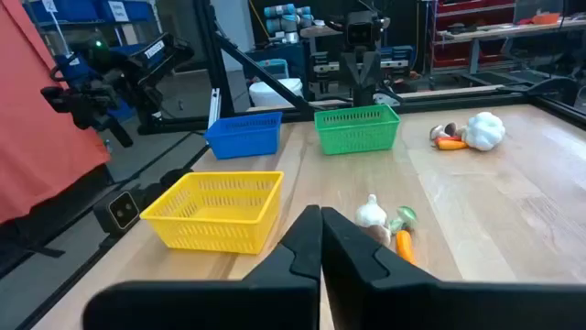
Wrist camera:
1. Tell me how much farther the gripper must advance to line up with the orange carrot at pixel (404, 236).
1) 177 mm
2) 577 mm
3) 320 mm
1) 177 mm
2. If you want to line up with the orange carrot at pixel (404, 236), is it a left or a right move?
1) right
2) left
1) right
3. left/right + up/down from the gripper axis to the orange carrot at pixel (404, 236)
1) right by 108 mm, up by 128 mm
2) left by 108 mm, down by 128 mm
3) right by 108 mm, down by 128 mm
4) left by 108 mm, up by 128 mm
3) right by 108 mm, down by 128 mm
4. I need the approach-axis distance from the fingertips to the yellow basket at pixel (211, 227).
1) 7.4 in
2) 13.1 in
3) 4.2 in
1) 7.4 in
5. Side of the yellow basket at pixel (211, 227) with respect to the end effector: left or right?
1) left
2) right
1) left
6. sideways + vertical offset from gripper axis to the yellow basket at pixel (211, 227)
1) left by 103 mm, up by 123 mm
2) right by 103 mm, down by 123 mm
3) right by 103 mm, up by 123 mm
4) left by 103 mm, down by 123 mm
4) left by 103 mm, down by 123 mm
